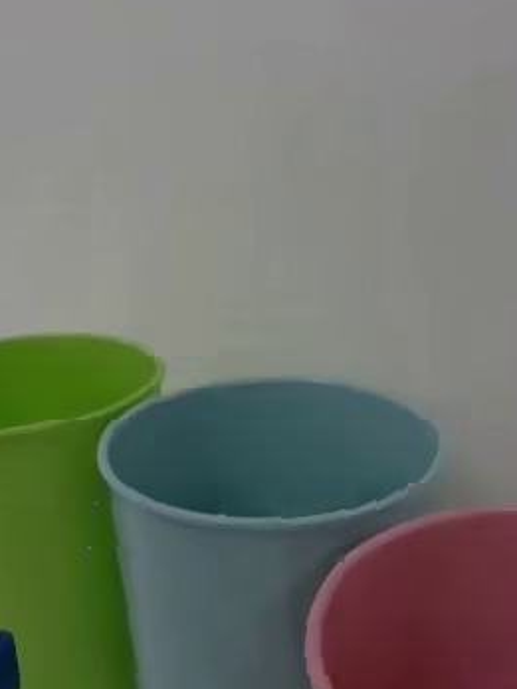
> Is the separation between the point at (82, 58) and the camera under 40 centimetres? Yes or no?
no
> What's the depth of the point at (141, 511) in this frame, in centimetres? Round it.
32 centimetres.
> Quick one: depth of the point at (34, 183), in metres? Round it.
It's 0.67 metres away.
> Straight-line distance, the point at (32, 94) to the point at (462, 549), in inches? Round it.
Roughly 20 inches in a straight line.
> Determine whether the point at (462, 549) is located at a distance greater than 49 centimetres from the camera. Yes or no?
no
